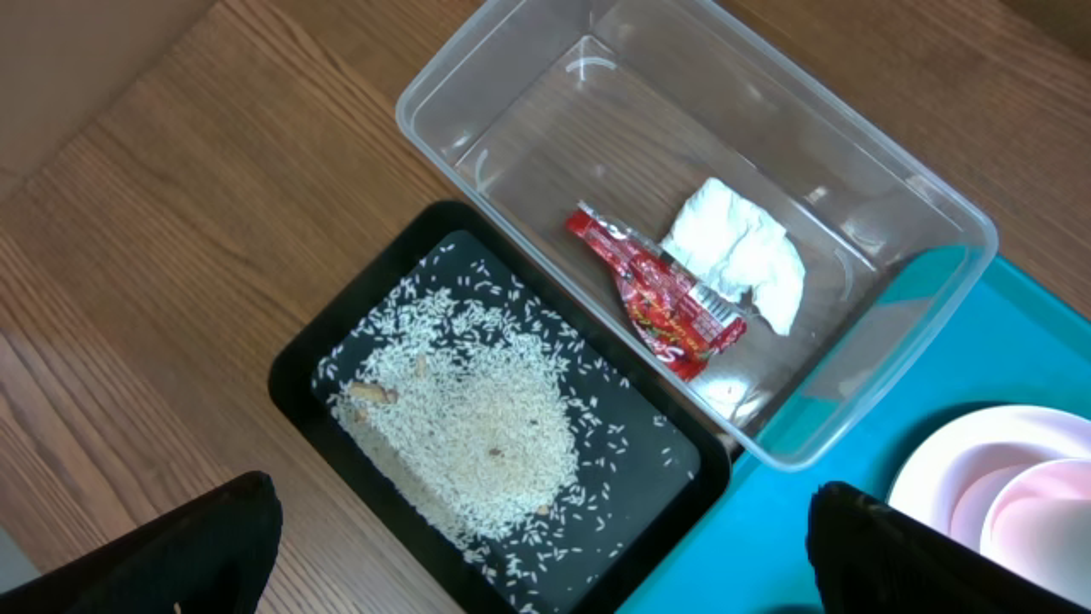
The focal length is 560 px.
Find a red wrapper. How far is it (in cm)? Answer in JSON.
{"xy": [687, 323], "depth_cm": 35.9}
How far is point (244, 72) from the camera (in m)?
0.453
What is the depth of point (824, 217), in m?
0.400
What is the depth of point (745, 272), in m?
0.369
